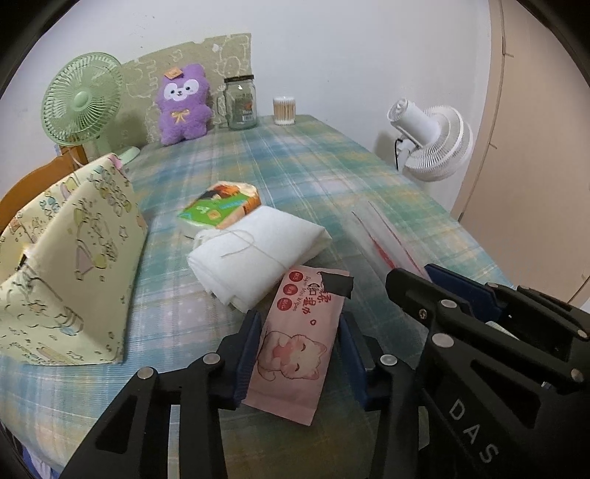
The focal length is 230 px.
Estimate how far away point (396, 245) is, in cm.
12.3
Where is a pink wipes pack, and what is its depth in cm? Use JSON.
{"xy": [302, 324], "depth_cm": 11.6}
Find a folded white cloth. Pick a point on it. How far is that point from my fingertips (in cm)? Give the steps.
Where the fingertips would meet: pixel (297, 317), depth ≈ 13.1 cm
Folded white cloth: pixel (254, 254), depth ≈ 14.5 cm
Forward = object depth − fingertip depth = 14.5 − 13.1 = 1.4 cm
Right of the fingertips ≈ -2.7 cm
Down from the fingertips ≈ -3.7 cm
Distance = √(forward² + right² + down²) = √(1.4² + (-2.7)² + (-3.7)²) = 4.8 cm
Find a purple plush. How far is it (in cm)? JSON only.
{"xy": [184, 103], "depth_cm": 39.0}
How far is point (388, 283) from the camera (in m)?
0.113
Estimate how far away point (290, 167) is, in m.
0.298
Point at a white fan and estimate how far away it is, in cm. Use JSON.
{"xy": [435, 140], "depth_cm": 52.0}
